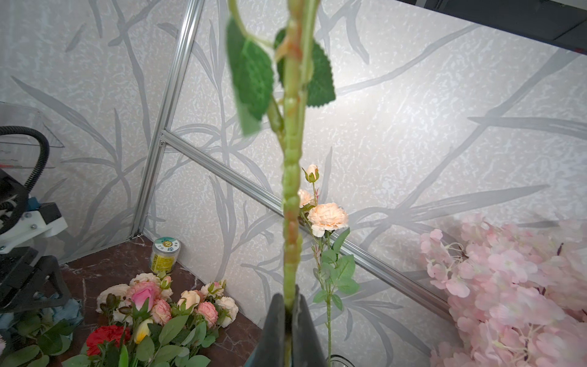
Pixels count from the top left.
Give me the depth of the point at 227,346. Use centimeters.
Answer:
58.8
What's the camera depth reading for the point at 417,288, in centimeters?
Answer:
51.1
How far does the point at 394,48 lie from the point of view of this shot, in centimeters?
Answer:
49.6
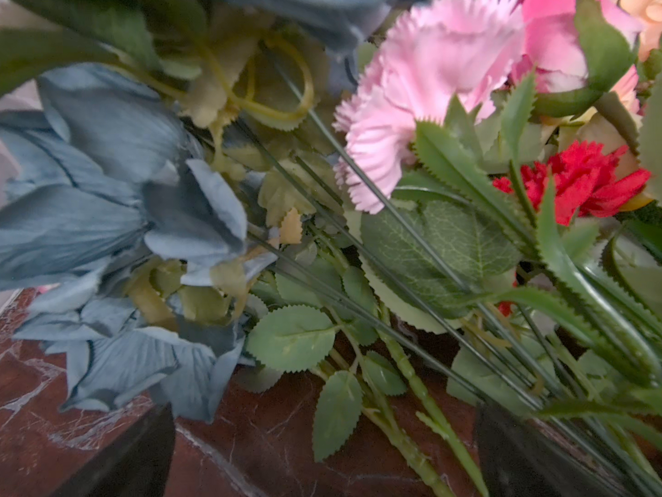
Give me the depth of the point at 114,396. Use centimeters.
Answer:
11.0
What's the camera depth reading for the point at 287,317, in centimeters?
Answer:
14.7
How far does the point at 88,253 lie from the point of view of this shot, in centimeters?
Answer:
9.3
